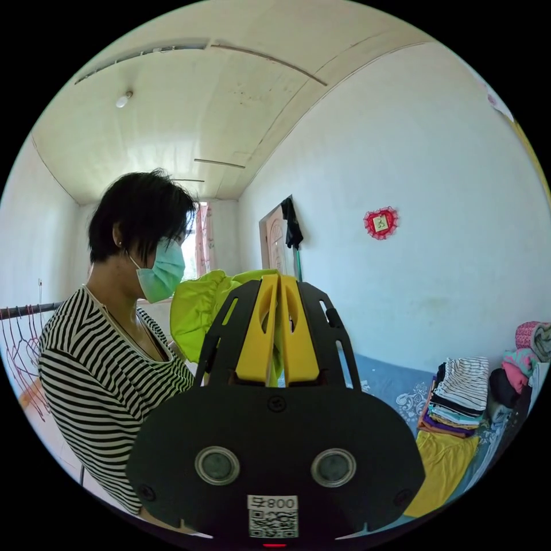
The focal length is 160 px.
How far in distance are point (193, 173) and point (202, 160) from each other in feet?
2.220

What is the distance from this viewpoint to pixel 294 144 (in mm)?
2618

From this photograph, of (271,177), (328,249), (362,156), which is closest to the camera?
(362,156)

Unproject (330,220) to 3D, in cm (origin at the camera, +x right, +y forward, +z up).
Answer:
(78.6, 224.4, 91.3)

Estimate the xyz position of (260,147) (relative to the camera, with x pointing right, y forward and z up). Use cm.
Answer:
(-42.6, 308.6, 320.4)

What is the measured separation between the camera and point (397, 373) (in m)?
1.313

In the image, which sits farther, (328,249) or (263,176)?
(263,176)

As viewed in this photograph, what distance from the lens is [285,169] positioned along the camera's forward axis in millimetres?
2999

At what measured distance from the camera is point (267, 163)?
11.921ft

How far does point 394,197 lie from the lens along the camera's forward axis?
138.1cm

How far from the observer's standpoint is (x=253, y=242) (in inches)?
185.75

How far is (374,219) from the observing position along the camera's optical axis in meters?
1.661

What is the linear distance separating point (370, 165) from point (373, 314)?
73.46 inches

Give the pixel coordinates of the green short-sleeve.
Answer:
[197,313]

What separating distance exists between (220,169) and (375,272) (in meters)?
4.573

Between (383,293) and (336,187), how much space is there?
1.591m

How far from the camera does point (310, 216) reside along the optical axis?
259.4 centimetres

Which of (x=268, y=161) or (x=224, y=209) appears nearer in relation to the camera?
(x=268, y=161)
